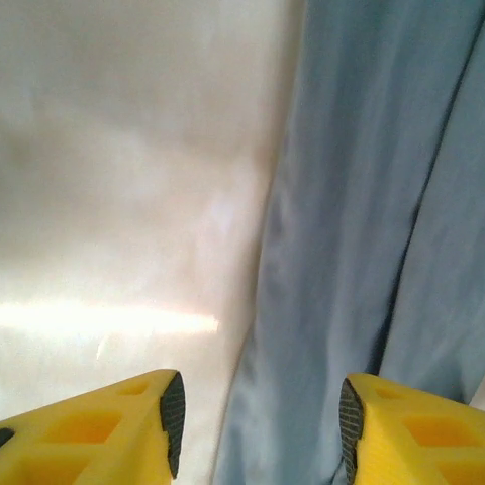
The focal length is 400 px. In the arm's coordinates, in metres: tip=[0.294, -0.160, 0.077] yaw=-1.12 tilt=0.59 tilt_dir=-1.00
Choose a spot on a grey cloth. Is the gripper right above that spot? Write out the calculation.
Grey cloth: at (440, 111)
Where the gripper would land: (164, 285)
Offset right in the picture ≈ 0.137 m
Offset up in the picture ≈ 0.056 m
Picture right, in the arm's axes = (cos(yaw), sin(yaw)) = (cos(-1.12), sin(-1.12)) = (0.436, -0.900)
Picture up, in the arm's axes = (-sin(yaw), cos(yaw)) = (0.900, 0.436)
Move = offset right × picture right + offset up × picture up = 0.137 × (0.436, -0.900) + 0.056 × (0.900, 0.436) = (0.110, -0.099) m
Goal = tip + move = (0.294, -0.160) + (0.110, -0.099) = (0.404, -0.259) m
Length of the move = √(0.110² + (-0.099)²) = 0.148 m
Lined up (within 0.02 m)? 0.148 ≥ 0.02, so no
